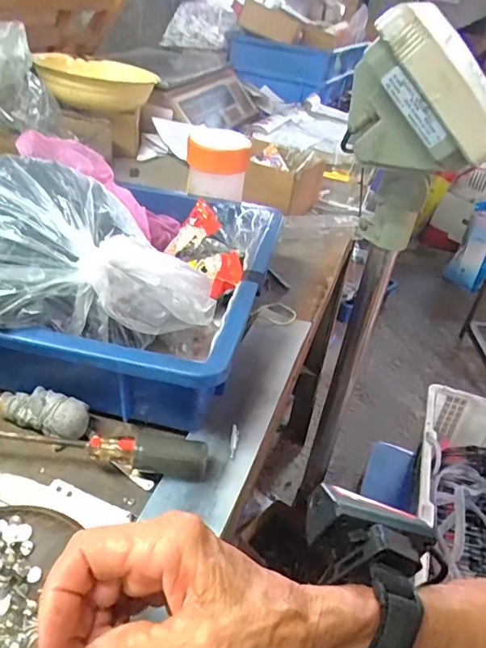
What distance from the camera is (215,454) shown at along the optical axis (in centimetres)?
36.3

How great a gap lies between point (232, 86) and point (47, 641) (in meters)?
1.12

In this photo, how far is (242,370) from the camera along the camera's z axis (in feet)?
1.42

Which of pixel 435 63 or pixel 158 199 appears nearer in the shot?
pixel 435 63

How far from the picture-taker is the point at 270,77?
1257 millimetres

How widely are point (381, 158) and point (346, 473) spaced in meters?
0.90

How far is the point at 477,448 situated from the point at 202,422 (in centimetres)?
85.2

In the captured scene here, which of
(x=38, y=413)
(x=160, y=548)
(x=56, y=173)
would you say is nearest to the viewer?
(x=160, y=548)

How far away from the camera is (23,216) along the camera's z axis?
1.171 ft

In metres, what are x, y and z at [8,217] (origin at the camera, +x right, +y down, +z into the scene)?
(-0.164, -0.074, 0.352)

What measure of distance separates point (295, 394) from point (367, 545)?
3.120 feet

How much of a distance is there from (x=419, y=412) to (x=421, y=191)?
36.77 inches

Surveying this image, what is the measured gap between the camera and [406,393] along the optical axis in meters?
1.45

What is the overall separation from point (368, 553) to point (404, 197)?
18.01 inches

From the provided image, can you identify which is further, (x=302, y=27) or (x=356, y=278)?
(x=356, y=278)

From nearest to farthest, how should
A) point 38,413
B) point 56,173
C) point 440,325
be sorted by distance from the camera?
point 38,413, point 56,173, point 440,325

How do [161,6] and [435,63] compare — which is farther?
[161,6]

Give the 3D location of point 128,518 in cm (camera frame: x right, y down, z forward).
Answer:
(-7.2, 12.3, 31.8)

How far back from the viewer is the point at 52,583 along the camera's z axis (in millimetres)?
199

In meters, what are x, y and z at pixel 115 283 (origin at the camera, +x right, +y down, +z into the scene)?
(-0.089, -0.028, 0.349)

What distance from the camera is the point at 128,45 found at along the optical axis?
129.8 cm

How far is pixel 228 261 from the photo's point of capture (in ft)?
1.53

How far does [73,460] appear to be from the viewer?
0.35m
